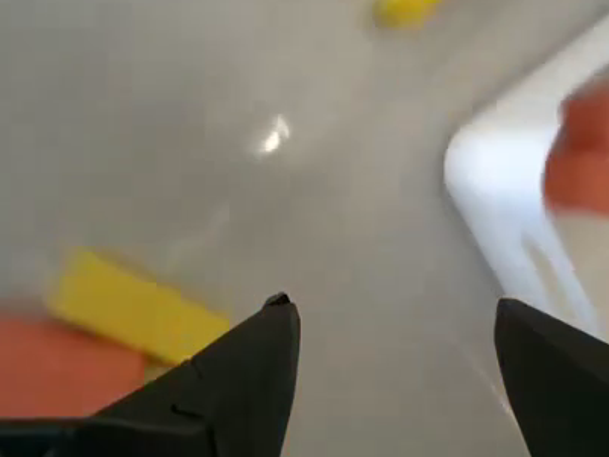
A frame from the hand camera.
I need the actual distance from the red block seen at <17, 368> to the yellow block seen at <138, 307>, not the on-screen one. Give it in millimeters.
It comes to 43 millimetres.
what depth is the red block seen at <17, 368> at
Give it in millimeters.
I'd estimate 175 millimetres.
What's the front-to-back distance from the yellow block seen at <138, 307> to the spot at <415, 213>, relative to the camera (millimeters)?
It's 39 millimetres deeper.
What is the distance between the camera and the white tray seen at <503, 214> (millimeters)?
Around 195 millimetres.
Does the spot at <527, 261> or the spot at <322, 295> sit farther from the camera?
The spot at <322, 295> is more distant.
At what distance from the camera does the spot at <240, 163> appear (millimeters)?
The depth is 211 millimetres.
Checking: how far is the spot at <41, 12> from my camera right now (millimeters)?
Its depth is about 181 millimetres.
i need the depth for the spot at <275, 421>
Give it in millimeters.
Maybe 86 millimetres.
